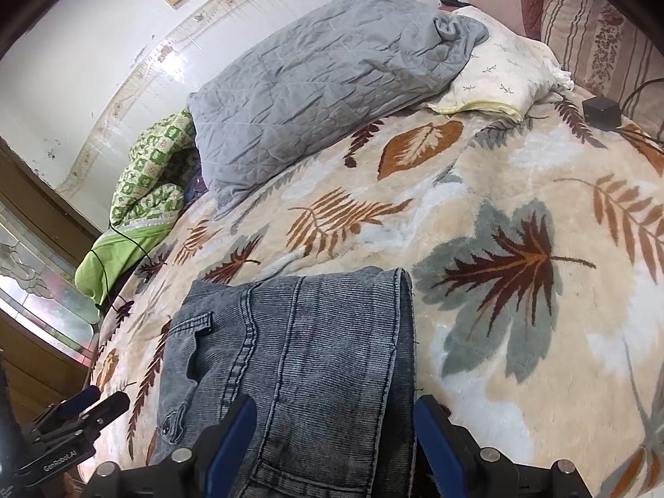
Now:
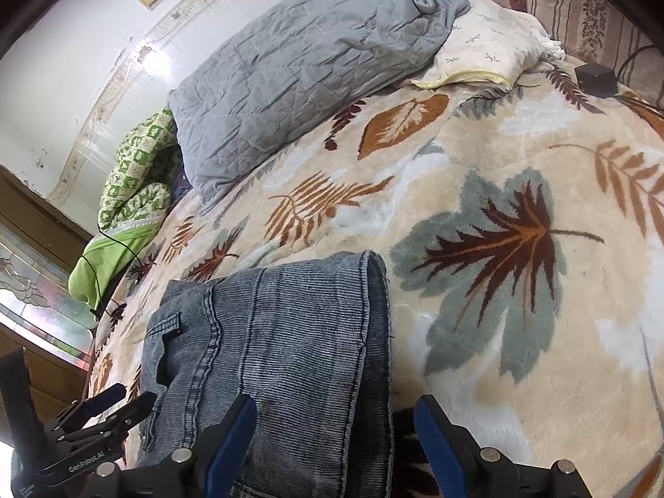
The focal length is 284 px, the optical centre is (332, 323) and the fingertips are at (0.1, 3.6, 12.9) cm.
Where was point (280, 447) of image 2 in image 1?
[320, 436]
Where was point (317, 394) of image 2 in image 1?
[352, 390]
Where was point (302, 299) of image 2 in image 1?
[339, 306]
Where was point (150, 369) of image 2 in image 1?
[175, 364]
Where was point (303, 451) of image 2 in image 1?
[340, 439]
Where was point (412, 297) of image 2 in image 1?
[432, 310]
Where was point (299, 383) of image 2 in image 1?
[337, 380]
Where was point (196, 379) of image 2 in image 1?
[232, 374]
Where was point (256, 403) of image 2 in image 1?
[297, 396]
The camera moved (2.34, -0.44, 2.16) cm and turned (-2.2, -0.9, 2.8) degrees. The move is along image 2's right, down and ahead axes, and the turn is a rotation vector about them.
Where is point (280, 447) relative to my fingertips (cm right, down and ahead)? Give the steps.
Same point in image 1: (320, 436)
Lens distortion: too large to triangulate
Depth ≈ 12.9 cm
Right of the camera ≈ -2.6 cm
Down from the camera ≈ 6.2 cm
From the fingertips = (right, down, depth) − fingertips = (-2.6, 6.2, 12.9) − (0.1, 3.6, 12.9) = (-2.7, 2.6, 0.0) cm
Is that point where the fingertips would close? no
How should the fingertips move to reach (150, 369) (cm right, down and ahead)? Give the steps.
Same point in image 1: (175, 364)
Lens distortion: too large to triangulate
Depth ≈ 20.7 cm
Right of the camera ≈ -15.9 cm
Down from the camera ≈ 4.0 cm
From the fingertips = (right, down, depth) − fingertips = (-15.9, 4.0, 20.7) − (0.1, 3.6, 12.9) = (-16.0, 0.4, 7.8) cm
Is that point where the fingertips would close? no
